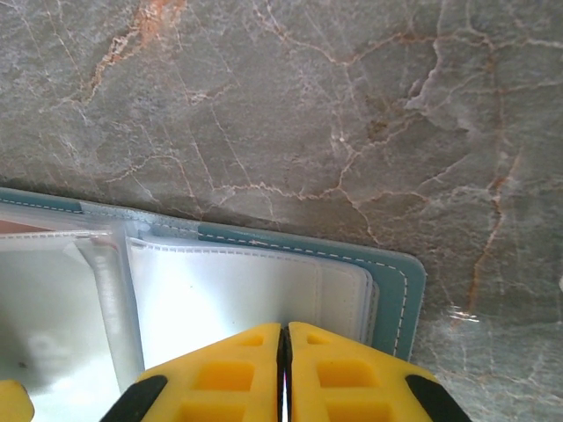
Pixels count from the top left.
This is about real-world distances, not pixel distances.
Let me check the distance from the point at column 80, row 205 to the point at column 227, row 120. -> about 0.062 m
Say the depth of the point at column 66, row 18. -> about 0.089 m
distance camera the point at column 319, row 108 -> about 0.075 m
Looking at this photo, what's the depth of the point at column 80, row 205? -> about 0.110 m
